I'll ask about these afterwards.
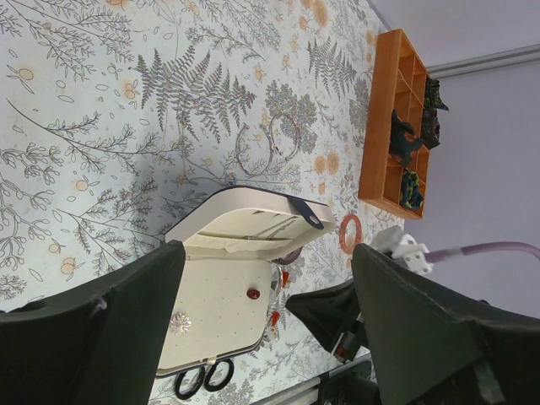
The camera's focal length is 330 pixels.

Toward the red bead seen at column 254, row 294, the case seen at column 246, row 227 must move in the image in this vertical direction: down.
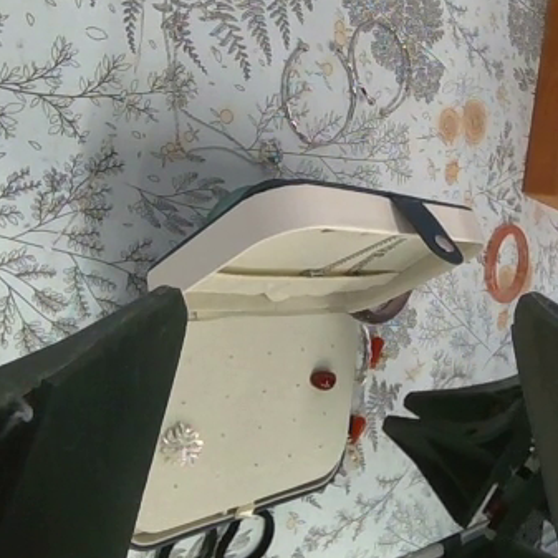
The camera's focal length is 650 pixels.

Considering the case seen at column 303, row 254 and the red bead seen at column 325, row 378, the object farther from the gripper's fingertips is the red bead.
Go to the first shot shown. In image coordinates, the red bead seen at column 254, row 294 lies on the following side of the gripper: left.
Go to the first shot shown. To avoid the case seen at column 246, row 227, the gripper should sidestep right.
